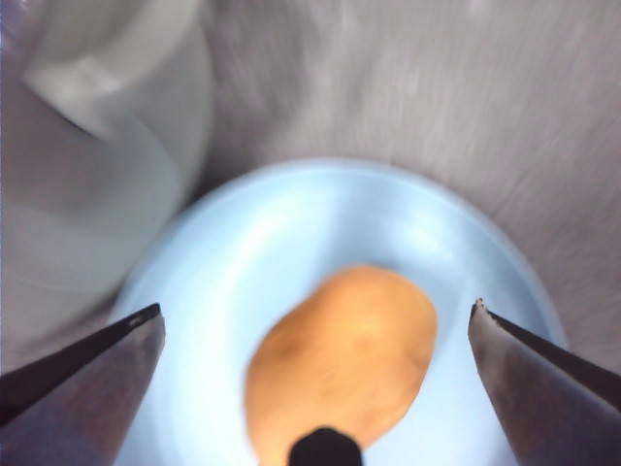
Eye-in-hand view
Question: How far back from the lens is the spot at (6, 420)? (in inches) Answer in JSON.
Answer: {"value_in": 2.8}

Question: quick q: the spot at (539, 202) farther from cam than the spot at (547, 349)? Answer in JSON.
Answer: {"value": true}

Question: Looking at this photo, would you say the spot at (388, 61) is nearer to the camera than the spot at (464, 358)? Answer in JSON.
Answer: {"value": false}

